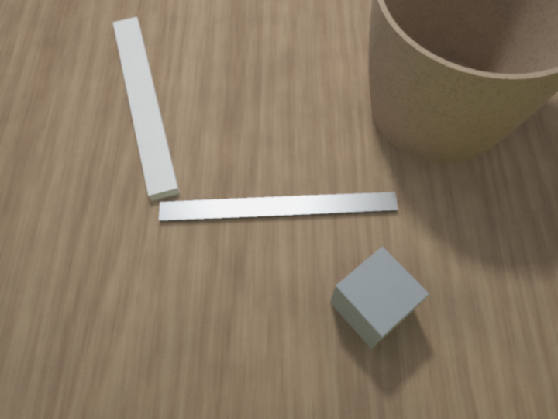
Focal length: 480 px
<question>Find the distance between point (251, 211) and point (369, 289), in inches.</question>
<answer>4.3</answer>
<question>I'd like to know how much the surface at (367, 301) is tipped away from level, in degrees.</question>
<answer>0</answer>
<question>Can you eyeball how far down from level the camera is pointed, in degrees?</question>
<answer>65</answer>
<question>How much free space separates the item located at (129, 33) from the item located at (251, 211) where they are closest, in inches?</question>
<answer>0.2</answer>
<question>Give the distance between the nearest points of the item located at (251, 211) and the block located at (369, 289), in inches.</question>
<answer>1.6</answer>
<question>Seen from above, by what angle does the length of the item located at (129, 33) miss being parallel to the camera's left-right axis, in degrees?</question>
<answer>73</answer>
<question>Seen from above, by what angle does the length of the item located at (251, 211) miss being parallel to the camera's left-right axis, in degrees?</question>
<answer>2</answer>
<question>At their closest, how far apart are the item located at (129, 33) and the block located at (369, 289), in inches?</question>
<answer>5.5</answer>
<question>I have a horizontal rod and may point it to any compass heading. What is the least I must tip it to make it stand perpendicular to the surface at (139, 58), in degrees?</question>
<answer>90</answer>
